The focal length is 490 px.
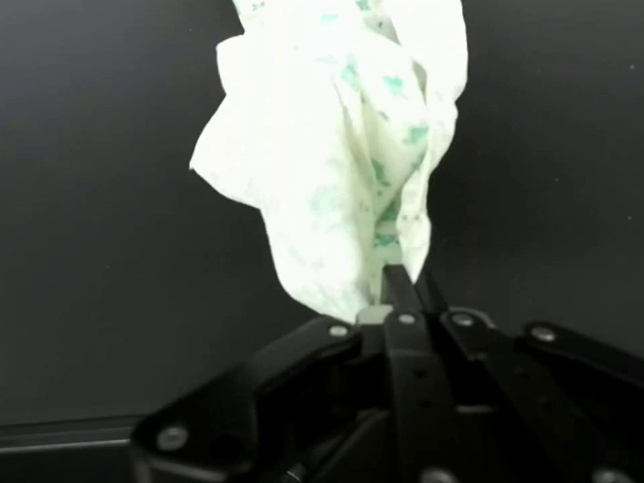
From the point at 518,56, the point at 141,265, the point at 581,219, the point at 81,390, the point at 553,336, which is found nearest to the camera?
the point at 553,336

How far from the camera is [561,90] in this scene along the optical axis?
0.287 metres

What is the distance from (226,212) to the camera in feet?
1.107

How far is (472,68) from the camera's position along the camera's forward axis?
0.933 ft

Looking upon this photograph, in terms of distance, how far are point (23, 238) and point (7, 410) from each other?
0.188 meters

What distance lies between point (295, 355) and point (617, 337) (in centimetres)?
34.0

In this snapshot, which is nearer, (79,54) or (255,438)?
(255,438)

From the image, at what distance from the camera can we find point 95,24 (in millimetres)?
288

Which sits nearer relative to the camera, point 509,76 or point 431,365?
point 431,365

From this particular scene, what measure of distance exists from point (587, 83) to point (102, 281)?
35.2cm

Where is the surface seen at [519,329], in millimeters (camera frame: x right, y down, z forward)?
(146, 65, 364)

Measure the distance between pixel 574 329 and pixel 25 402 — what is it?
461mm

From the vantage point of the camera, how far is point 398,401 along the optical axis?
89 millimetres

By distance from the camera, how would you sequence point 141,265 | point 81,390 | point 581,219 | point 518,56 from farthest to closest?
point 81,390 > point 141,265 > point 581,219 > point 518,56

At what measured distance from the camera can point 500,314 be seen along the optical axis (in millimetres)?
359

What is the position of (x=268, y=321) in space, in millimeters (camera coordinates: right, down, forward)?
(-41, 62, 377)

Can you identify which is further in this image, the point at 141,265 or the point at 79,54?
the point at 141,265

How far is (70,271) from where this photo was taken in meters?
0.369

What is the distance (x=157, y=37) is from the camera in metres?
0.289

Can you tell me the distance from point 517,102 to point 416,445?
0.867 feet

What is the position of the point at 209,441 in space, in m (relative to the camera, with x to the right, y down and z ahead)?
(-0.019, 0.035, 0.085)

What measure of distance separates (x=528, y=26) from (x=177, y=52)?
0.201 metres

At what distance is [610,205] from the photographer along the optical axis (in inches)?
12.46
